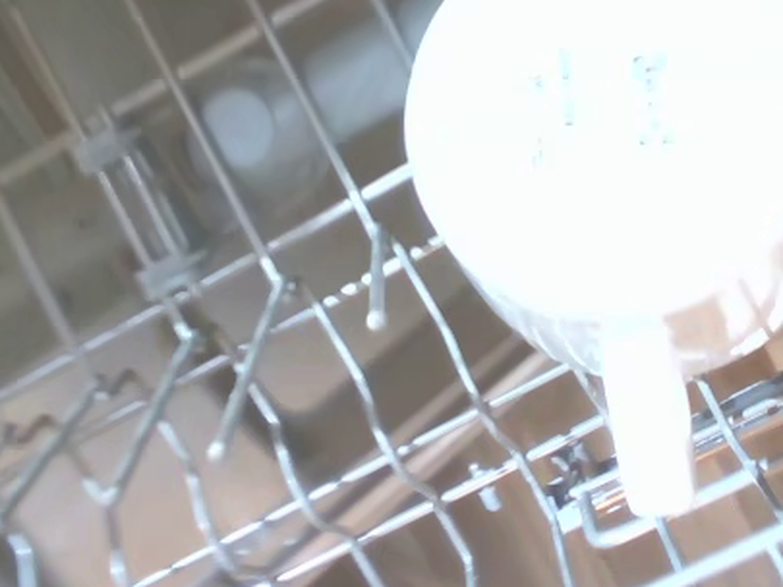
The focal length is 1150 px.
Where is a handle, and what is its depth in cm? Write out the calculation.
Position in the image: (650, 433)
Edge pixels: (609, 427), (690, 415)
Apparent span = √((690 - 609)² + (427 - 415)²) = 82 px
True span ≈ 1.8 cm
Distance = focal length · true span / apparent span = 1150 · 1.8 / 82 = 25.2 cm
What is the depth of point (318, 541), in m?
0.412
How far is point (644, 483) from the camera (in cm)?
26.4
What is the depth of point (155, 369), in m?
0.398
